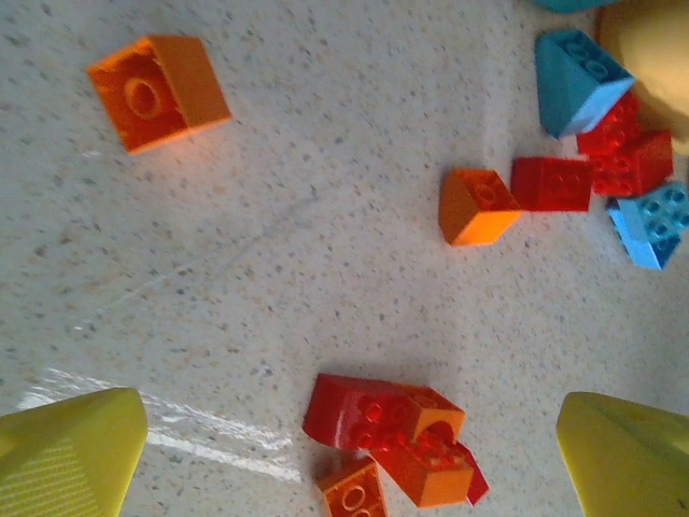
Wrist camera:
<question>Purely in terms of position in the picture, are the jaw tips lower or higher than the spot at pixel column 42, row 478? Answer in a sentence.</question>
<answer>In the picture, the jaw tips appear higher than the spot at pixel column 42, row 478.</answer>
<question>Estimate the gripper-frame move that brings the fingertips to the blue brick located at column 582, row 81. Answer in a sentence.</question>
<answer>Using the gripper's own axes, the move from the fingertips to the blue brick located at column 582, row 81 is 5.0 inches right, 2.2 inches up and 7.2 inches forward.</answer>
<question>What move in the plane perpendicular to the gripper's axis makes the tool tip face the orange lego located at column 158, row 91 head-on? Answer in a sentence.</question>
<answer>To line the gripper up with the orange lego located at column 158, row 91, it should move 2.6 inches left and 2.3 inches up.</answer>
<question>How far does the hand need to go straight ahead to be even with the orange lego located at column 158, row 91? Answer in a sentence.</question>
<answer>The gripper's remaining advance to be level with the orange lego located at column 158, row 91 is 3.3 inches.</answer>
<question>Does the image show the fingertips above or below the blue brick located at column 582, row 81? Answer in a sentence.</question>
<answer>The fingertips appear below the blue brick located at column 582, row 81 in the image.</answer>
